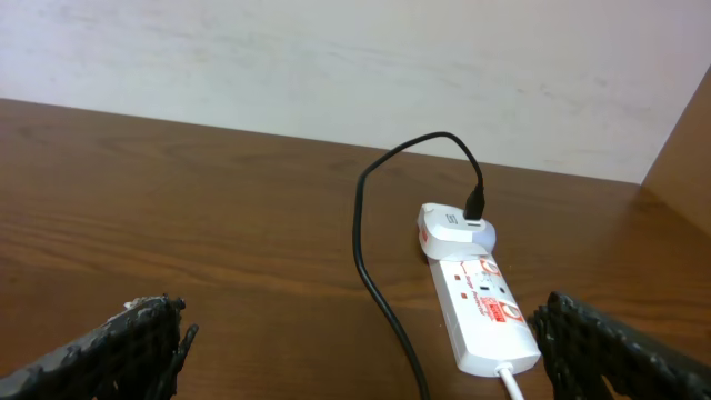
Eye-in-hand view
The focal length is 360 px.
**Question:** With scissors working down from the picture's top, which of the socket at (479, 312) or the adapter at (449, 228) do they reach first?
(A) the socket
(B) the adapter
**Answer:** B

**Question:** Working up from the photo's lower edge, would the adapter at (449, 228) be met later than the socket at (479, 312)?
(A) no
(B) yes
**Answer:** B

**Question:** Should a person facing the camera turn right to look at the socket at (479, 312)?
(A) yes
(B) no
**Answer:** B

